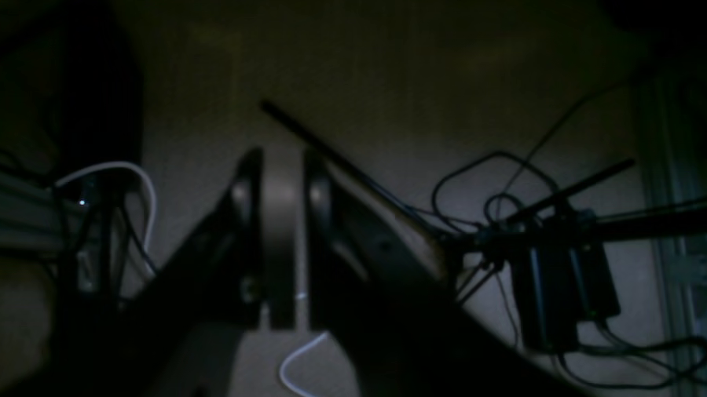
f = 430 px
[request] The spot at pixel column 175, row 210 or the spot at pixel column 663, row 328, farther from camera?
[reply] It would be the spot at pixel column 663, row 328.
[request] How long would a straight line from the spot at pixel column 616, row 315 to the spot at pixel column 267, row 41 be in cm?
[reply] Approximately 81.8 centimetres.
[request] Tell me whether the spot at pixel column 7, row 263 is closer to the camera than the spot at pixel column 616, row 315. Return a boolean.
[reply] True
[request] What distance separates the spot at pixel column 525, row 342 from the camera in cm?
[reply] 83.5 centimetres, roughly.
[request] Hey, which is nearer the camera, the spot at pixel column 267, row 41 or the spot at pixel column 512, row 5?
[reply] It looks like the spot at pixel column 267, row 41 is nearer.
